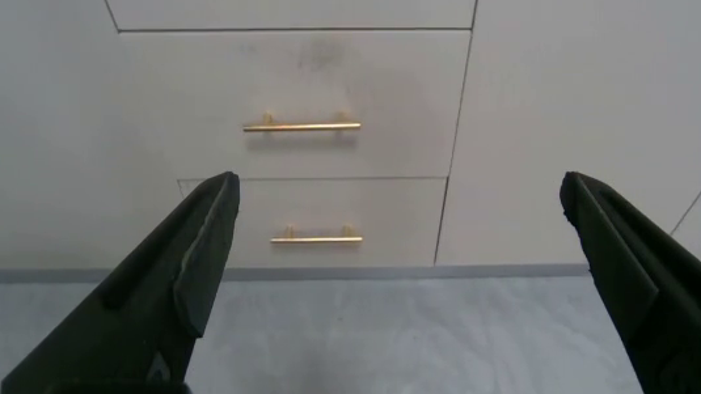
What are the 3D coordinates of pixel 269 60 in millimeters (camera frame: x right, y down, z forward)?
(-95, -161, 507)

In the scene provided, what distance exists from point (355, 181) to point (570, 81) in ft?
1.049

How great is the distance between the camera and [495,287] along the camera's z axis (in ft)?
2.534

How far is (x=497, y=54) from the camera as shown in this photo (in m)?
0.498

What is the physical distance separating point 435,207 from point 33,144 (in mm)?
584

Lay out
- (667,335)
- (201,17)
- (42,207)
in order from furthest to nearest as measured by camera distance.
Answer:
(42,207), (201,17), (667,335)

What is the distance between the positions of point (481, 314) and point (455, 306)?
46 millimetres

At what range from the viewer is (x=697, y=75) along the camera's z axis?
0.511m

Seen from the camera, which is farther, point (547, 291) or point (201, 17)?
point (547, 291)

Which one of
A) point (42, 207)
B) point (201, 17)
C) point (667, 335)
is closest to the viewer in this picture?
point (667, 335)

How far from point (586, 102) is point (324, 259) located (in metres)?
0.499

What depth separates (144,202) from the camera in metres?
0.684

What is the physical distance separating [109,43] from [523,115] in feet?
1.686

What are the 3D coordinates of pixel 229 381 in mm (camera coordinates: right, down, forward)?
(-192, 296, 697)

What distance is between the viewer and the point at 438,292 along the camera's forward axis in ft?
2.533

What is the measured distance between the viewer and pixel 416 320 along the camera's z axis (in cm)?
74.2

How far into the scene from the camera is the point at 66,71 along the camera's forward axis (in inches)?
20.58

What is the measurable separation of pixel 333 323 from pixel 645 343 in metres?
0.695

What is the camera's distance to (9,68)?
521 mm

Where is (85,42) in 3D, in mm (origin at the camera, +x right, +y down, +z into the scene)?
(-300, -176, 497)

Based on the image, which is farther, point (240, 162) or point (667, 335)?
point (240, 162)

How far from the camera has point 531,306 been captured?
74.0cm

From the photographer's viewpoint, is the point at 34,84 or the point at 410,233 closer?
the point at 34,84
